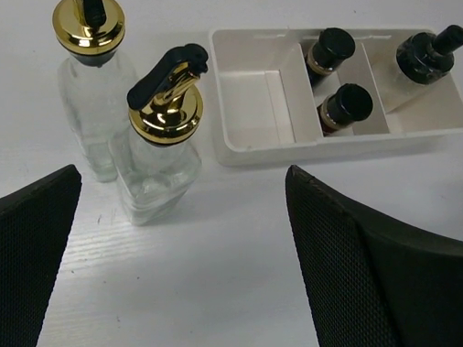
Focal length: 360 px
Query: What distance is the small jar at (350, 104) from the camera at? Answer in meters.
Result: Looks like 0.363 meters.
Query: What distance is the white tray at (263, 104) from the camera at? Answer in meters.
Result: Looks like 0.470 meters.
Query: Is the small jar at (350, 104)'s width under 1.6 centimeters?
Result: No
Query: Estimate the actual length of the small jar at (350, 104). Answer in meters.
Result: It measures roughly 0.055 meters.
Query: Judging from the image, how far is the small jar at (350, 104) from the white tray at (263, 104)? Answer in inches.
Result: 5.0 inches or so.
